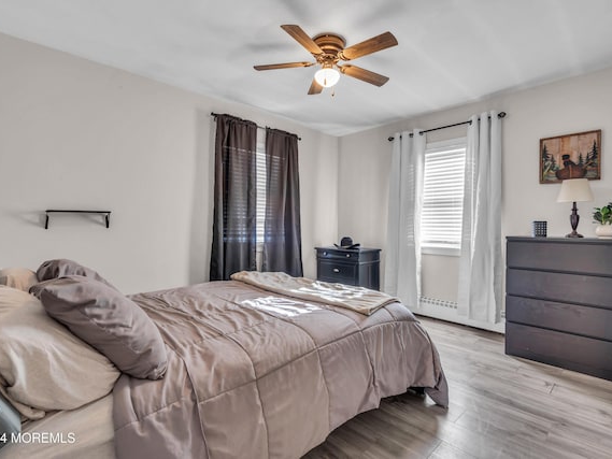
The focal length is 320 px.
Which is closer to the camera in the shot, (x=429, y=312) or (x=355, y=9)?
(x=355, y=9)

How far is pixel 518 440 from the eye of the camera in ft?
5.73

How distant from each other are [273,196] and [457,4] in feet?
8.70

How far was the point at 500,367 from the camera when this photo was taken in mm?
2649

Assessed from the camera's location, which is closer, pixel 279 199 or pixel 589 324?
pixel 589 324

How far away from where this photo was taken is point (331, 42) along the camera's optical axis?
2.34 metres

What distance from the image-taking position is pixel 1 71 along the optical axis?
96.3 inches

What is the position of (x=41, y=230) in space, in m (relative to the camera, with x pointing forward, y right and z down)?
(2.61, -2.13, 0.01)

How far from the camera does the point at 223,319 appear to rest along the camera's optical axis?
1.81m

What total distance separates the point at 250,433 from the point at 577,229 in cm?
325

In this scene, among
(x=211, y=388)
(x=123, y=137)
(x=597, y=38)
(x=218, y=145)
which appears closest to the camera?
(x=211, y=388)

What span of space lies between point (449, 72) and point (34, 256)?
3869 millimetres

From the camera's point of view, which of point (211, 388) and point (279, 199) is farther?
point (279, 199)

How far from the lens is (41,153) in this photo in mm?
2594

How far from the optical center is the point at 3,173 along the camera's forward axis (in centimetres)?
245

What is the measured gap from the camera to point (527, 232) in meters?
3.24

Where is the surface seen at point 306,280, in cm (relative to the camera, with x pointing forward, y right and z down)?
(287, 0, 45)

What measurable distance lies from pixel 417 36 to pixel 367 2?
56 centimetres

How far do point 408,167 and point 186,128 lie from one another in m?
2.70

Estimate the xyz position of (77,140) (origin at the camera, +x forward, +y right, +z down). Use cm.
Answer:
(276, -194, -76)

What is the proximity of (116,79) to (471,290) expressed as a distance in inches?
163

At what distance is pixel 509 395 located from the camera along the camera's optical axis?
221cm

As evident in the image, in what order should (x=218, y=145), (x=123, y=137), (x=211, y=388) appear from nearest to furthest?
(x=211, y=388), (x=123, y=137), (x=218, y=145)
